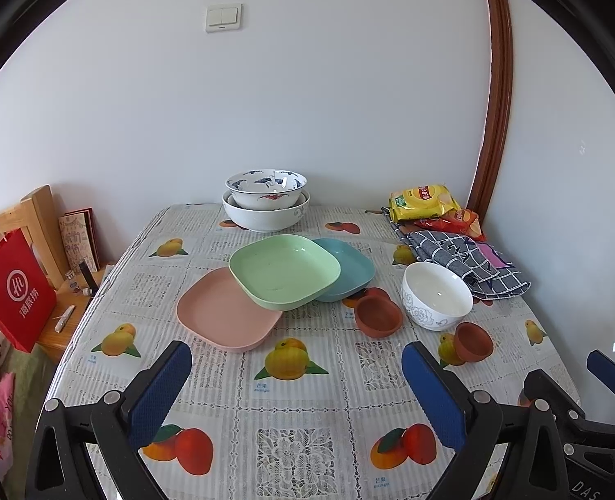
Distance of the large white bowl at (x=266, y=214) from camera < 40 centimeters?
No
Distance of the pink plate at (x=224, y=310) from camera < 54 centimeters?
Yes
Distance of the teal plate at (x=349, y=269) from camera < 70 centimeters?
Yes
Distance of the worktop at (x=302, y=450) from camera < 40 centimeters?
Yes
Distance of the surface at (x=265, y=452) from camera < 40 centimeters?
Yes
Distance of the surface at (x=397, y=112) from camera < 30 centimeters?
No
